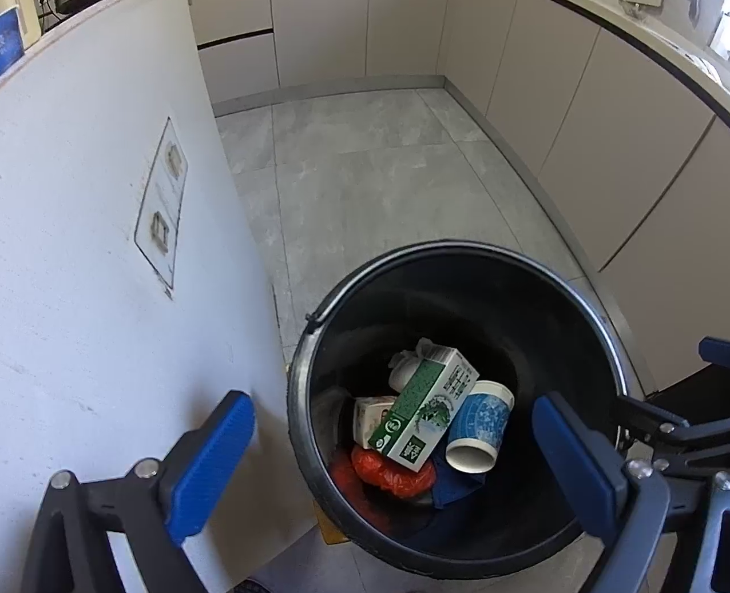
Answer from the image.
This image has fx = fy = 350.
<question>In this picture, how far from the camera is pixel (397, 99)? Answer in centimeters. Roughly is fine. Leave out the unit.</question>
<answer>152</answer>
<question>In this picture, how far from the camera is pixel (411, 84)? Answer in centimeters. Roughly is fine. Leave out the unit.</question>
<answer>157</answer>
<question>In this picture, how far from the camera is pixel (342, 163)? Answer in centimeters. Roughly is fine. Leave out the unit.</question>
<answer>126</answer>
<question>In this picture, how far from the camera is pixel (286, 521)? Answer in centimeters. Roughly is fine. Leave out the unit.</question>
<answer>43</answer>
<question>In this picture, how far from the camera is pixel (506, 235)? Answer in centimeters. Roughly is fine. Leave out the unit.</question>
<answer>110</answer>
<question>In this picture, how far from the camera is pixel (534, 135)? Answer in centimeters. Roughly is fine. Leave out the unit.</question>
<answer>105</answer>
